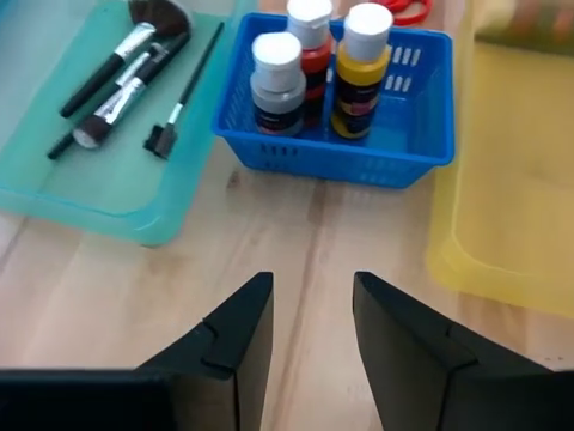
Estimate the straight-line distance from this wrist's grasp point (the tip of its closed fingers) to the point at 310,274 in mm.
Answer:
155

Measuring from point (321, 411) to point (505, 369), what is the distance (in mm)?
195

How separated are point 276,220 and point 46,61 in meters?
0.265

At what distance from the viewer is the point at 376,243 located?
273 mm

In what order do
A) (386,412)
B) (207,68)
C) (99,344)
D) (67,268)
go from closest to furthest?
(386,412)
(99,344)
(67,268)
(207,68)

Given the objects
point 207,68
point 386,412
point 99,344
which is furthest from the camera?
point 207,68

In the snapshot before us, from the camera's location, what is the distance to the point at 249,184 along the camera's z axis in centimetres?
29.3

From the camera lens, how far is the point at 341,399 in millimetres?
231

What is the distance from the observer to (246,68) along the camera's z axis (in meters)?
0.290

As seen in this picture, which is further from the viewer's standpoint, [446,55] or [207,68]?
[207,68]

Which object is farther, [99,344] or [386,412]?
[99,344]

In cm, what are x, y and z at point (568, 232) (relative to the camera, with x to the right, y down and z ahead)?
(20.0, 1.2, 27.6)

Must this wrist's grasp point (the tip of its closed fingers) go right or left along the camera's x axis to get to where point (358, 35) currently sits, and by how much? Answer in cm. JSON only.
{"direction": "right", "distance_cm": 3.3}

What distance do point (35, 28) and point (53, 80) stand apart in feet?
0.245

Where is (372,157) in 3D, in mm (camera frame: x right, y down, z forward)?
(53, -36, 241)

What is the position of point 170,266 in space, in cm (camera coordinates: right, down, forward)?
(-8.1, 3.5, 26.6)

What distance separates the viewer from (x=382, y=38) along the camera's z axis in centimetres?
22.6

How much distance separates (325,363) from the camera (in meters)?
0.239

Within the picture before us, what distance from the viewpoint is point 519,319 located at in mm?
251

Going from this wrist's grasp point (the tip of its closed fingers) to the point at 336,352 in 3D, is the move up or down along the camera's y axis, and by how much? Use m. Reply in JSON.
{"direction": "down", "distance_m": 0.066}

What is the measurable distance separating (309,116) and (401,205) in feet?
0.314

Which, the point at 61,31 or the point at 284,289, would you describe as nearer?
the point at 284,289

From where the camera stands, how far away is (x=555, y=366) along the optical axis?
238 millimetres

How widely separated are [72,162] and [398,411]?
307 mm

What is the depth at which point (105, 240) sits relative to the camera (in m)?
0.274

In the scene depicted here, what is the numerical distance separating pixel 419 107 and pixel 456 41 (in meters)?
0.094

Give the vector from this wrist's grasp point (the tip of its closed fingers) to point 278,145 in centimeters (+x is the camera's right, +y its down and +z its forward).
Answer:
(-1.4, -6.4, 13.5)
